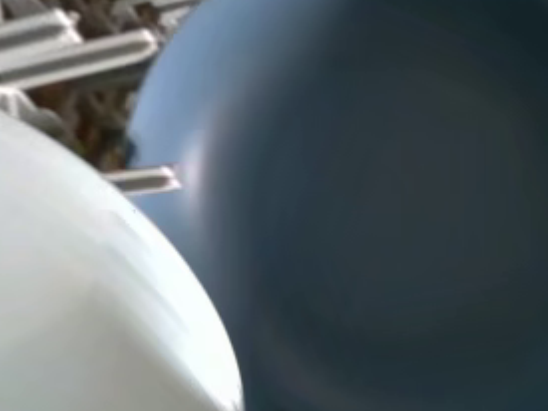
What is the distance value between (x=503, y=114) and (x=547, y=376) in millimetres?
91

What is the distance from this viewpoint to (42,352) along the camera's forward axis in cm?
6.1

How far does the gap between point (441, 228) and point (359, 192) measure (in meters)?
0.037

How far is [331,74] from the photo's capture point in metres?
0.267

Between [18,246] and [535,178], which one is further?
[535,178]

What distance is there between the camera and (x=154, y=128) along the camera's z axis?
0.886ft

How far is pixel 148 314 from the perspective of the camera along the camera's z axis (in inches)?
2.92

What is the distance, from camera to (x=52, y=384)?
0.060 m

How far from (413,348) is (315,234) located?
0.206 ft

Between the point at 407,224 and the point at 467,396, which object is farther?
the point at 407,224

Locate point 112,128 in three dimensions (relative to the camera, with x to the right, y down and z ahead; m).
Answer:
(-0.088, -0.041, 0.350)

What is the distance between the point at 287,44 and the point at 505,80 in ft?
0.277

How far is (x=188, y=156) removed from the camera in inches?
11.00

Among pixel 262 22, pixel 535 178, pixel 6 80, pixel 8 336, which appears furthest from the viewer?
pixel 6 80

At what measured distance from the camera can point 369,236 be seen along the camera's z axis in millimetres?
273

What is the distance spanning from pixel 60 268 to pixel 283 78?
0.213 meters

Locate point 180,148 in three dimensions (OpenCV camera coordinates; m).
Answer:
(-0.040, -0.024, 0.277)

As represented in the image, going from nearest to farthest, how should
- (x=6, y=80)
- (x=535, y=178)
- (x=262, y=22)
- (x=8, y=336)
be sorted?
(x=8, y=336) → (x=535, y=178) → (x=262, y=22) → (x=6, y=80)

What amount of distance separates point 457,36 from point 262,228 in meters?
0.114

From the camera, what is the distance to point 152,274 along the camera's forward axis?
0.079 metres

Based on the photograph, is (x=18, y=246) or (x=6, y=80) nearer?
(x=18, y=246)

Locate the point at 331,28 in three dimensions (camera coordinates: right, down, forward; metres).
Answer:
(0.022, -0.068, 0.255)

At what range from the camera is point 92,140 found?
33.8cm
